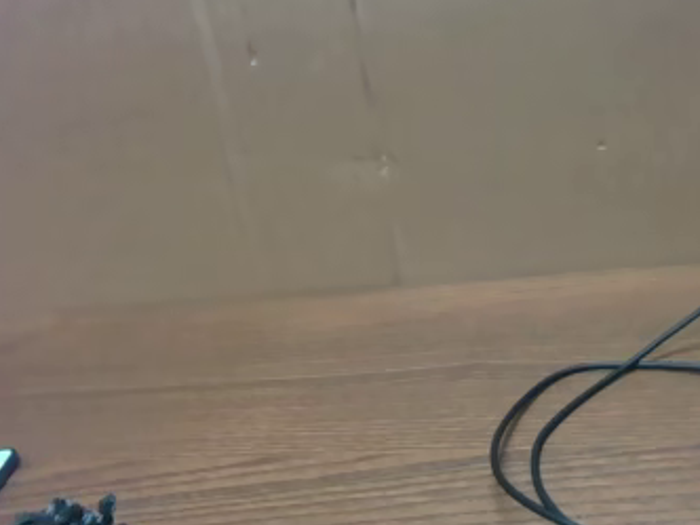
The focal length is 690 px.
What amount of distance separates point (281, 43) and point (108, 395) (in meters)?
0.323

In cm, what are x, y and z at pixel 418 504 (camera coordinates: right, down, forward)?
(3.9, 13.4, 37.1)

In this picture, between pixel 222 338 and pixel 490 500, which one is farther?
pixel 222 338

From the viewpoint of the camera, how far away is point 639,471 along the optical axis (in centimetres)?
34.9

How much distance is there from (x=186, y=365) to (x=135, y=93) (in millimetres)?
251

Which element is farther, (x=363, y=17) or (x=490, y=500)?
(x=363, y=17)

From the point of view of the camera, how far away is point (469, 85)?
569mm

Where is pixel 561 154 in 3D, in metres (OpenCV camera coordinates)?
(0.181, -0.092, 0.567)

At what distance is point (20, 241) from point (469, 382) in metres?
0.508

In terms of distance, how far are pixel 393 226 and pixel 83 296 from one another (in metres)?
0.343

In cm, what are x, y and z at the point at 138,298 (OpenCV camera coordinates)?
(-21.2, 3.8, 73.6)

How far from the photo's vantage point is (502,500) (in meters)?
0.356

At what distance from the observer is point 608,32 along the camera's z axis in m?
0.524

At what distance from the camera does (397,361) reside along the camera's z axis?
0.520m

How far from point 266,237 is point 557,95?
0.298 metres

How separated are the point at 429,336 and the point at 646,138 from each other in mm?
244

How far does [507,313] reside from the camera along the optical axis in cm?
55.2

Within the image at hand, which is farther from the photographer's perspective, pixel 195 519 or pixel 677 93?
pixel 677 93

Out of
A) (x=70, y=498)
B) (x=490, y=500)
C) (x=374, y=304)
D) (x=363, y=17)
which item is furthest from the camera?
(x=374, y=304)

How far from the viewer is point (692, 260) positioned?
1.853 ft

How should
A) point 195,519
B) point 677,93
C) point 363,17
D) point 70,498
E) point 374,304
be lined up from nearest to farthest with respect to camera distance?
point 195,519 < point 70,498 < point 677,93 < point 363,17 < point 374,304

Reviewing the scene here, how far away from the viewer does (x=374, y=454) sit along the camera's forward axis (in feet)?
1.382

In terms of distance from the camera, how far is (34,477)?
488 mm
